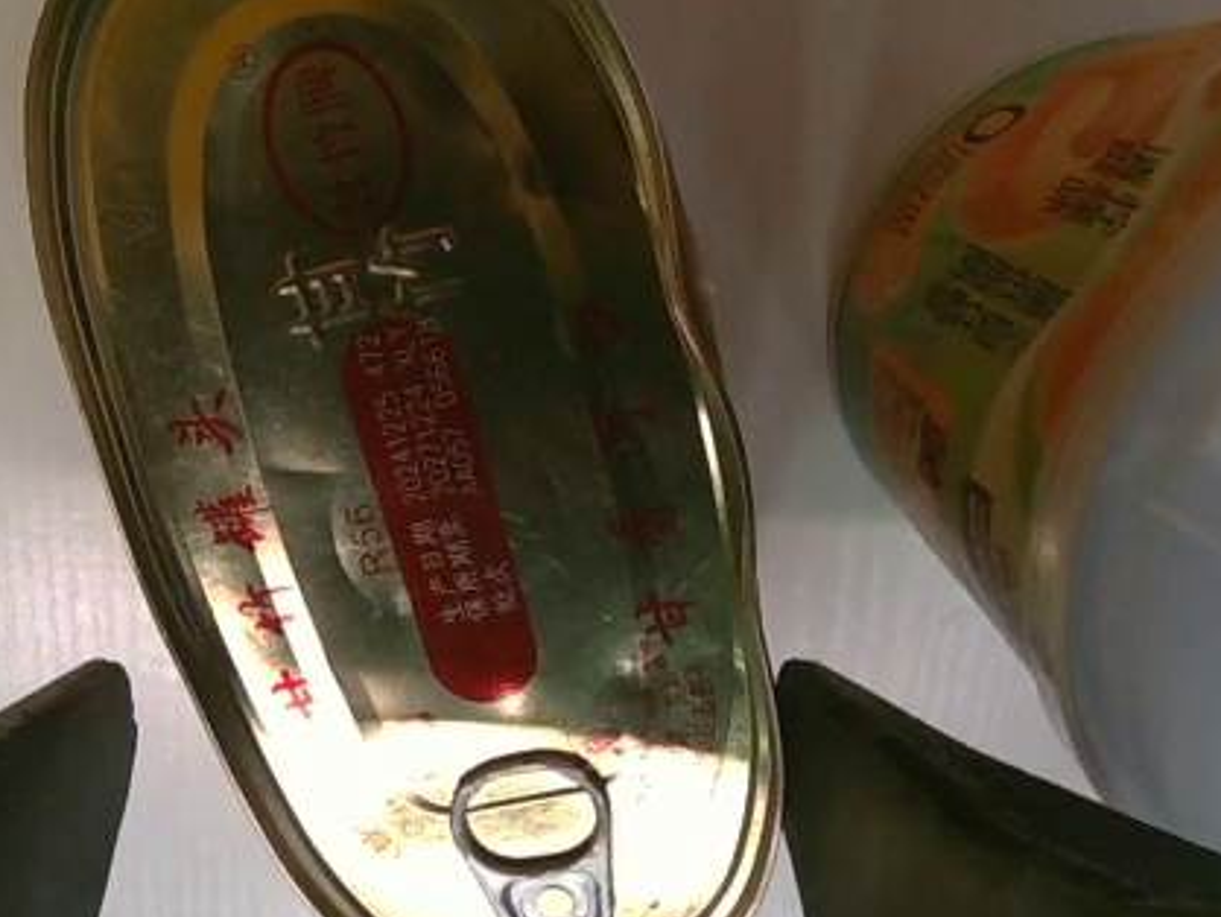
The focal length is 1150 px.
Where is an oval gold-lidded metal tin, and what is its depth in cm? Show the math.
Position in the image: (372, 290)
Opposite edges: (117, 504), (708, 351)
Apparent size = sqrt((708 - 117)^2 + (504 - 351)^2) = 610 px
Physical size: about 7.1 cm
Distance = focal length * physical size / apparent size = 1150 * 7.1 / 610 = 13.4 cm
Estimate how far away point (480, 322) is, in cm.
12.6
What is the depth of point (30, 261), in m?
0.17
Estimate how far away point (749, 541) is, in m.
0.13
